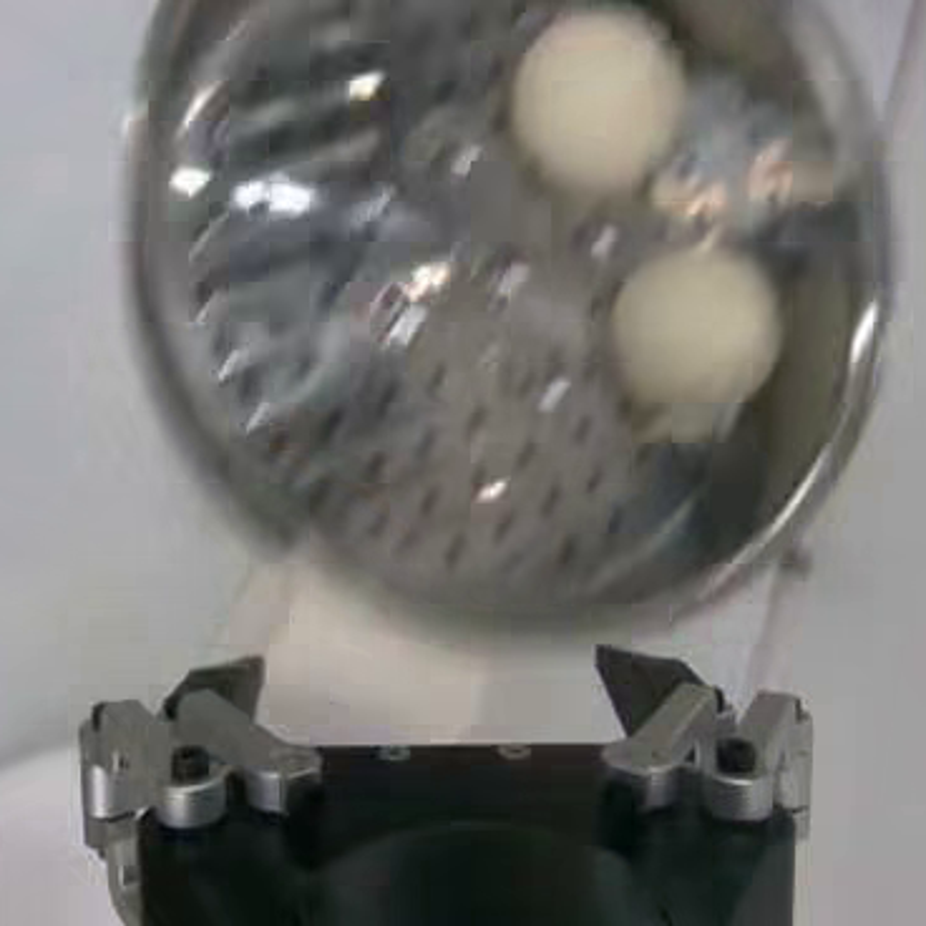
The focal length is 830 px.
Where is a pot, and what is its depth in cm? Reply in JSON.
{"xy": [466, 476], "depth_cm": 34.9}
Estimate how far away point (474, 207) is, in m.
0.353
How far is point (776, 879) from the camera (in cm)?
13.8
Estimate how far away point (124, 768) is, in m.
0.158
